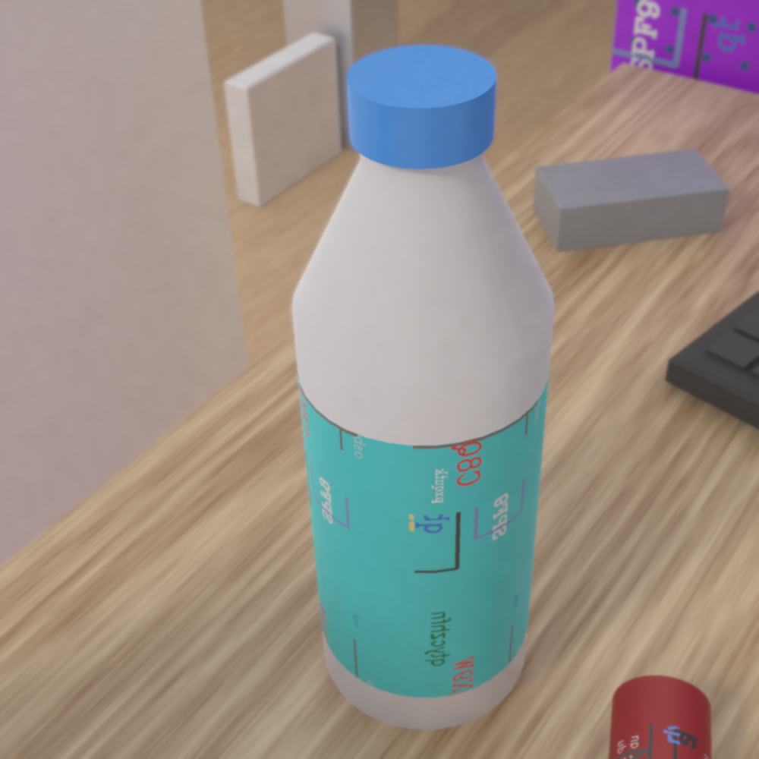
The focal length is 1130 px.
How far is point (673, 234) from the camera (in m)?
0.51
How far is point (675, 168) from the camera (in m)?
0.52
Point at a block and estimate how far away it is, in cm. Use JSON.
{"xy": [628, 199], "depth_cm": 49.5}
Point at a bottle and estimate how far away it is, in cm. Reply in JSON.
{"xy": [423, 399], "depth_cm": 24.2}
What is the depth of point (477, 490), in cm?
26.2
